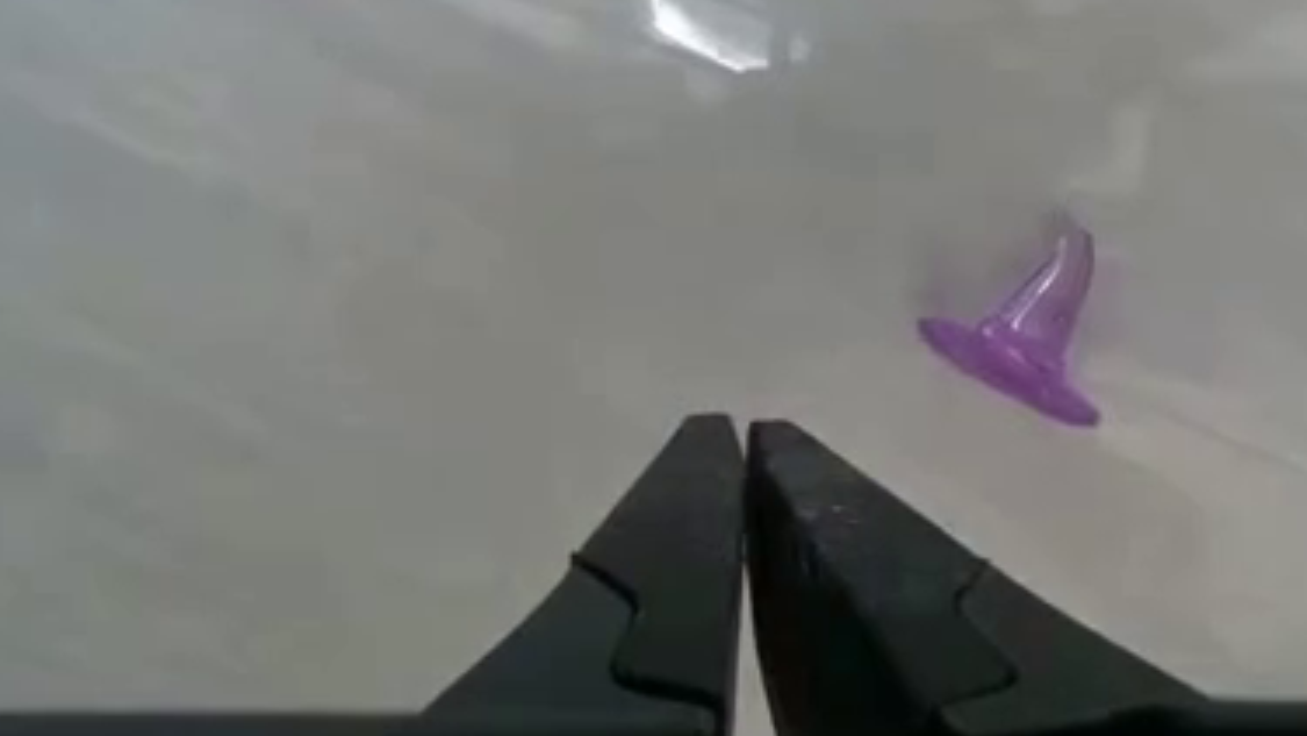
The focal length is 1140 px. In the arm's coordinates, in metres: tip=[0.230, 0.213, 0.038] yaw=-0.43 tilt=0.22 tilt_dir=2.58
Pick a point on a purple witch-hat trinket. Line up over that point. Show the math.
Purple witch-hat trinket: at (1029, 333)
Going straight down, the gripper lands at: (798, 348)
Error right in the image ~ 0.027 m
Error up in the image ~ 0.004 m
Image right, in the arm's axes = (cos(yaw), sin(yaw)) = (cos(-0.43), sin(-0.43)) = (0.909, -0.417)
Image up, in the arm's axes = (-sin(yaw), cos(yaw)) = (0.417, 0.909)
Move = error right * image right + error up * image up = 0.027 * (0.909, -0.417) + 0.004 * (0.417, 0.909) = (0.026, -0.008) m
Goal = tip + move = (0.230, 0.213) + (0.026, -0.008) = (0.256, 0.205) m
Distance to move = sqrt(0.026**2 + (-0.008)**2) = 0.027 m
Lined up before moving (within 0.02 m)? 0.027 >= 0.02, so no
